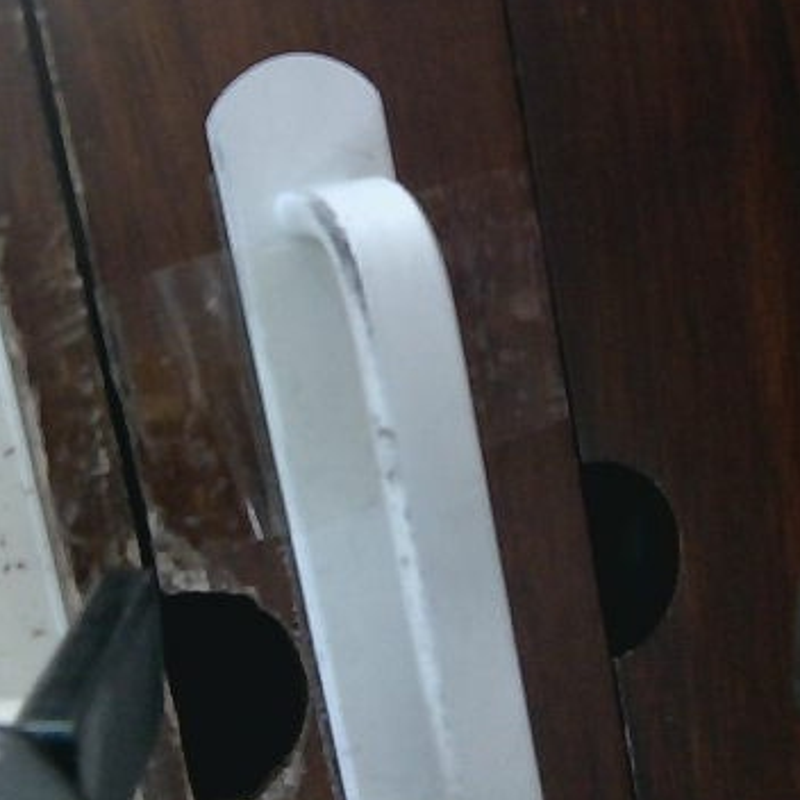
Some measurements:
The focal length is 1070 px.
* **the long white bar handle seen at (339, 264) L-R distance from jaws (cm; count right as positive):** -2
